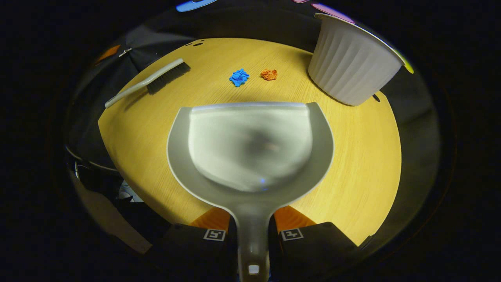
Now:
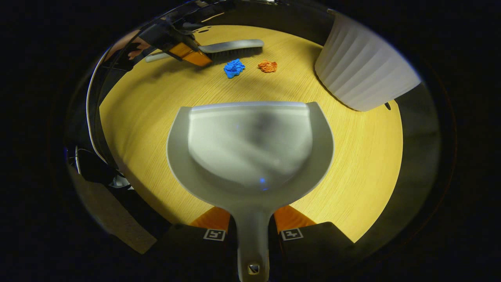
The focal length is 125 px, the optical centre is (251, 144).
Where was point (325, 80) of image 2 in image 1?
[320, 81]
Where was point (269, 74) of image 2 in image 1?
[271, 81]
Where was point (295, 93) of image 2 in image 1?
[296, 96]
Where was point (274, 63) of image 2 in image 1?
[274, 71]
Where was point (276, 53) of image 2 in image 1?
[273, 62]
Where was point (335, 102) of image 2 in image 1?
[331, 100]
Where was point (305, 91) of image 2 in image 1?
[304, 94]
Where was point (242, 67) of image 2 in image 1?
[247, 76]
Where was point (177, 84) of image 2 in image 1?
[185, 93]
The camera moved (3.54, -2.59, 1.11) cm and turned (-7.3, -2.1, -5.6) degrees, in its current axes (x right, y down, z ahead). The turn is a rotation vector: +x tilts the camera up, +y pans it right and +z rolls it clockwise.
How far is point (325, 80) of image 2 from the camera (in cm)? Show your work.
Match in image 1: (320, 81)
Lens distortion: too large to triangulate
Estimated depth: about 18.5 cm
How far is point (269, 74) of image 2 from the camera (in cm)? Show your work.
Match in image 1: (271, 81)
Lens distortion: too large to triangulate
Estimated depth: about 21.6 cm
